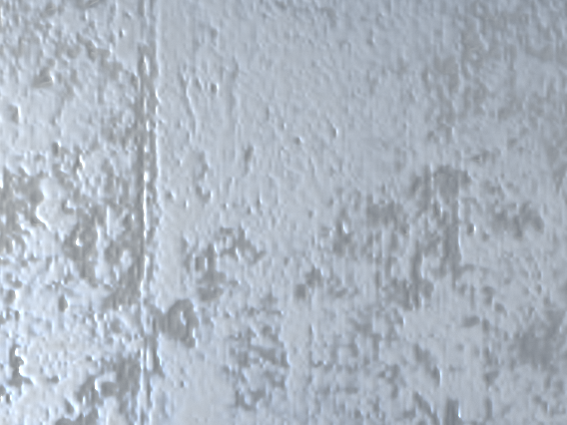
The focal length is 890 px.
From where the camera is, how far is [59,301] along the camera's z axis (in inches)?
25.6

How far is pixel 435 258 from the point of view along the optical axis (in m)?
0.63

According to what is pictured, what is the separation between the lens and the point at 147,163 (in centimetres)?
65

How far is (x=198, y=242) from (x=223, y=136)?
0.26 ft

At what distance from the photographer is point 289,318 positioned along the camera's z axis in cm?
64

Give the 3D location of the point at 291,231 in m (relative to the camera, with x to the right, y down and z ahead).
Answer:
(0.01, 0.01, 0.64)

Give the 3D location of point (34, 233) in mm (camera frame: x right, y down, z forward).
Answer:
(-178, 16, 654)

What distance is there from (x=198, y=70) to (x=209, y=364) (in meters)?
0.21

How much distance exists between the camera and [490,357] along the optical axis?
62 centimetres

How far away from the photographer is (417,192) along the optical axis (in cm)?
63

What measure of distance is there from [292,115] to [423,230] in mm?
126

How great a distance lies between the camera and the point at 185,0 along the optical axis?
2.13 ft

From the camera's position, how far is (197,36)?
0.65 m

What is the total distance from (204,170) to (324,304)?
0.13 m

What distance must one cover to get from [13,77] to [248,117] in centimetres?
17

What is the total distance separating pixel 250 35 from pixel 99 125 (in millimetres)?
126

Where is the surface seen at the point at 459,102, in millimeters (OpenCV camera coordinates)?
(127, -79, 631)

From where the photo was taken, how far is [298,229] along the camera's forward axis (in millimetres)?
638
